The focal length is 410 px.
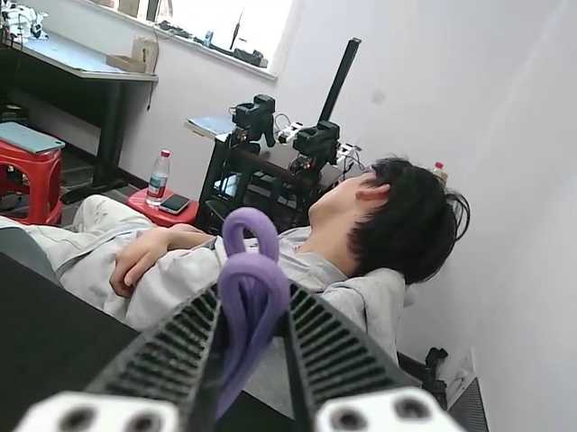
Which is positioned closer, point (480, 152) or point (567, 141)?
point (567, 141)

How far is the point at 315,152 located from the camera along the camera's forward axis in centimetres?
122.0

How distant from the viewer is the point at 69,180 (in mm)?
2398

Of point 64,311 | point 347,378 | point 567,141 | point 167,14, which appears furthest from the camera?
point 167,14

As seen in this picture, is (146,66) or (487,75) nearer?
(487,75)

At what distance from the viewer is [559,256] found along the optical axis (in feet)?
3.740

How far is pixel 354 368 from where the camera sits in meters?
0.090

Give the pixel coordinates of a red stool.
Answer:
(24, 172)

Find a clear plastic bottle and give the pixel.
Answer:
[159,178]

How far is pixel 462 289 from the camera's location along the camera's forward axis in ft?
5.593

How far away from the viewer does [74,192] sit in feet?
7.573

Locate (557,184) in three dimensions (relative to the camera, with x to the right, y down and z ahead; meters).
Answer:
(0.858, -0.086, 1.284)

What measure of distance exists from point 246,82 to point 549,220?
1.592 metres

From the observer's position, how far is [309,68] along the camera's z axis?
2106mm

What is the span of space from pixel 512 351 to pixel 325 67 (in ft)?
4.947

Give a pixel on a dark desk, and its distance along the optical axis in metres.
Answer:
[81, 72], 2.029 metres

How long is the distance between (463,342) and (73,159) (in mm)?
2448

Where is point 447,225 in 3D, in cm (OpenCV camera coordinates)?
(28.0, 2.3, 70.0)

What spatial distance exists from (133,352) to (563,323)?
1199mm

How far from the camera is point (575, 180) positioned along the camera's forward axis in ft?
3.931
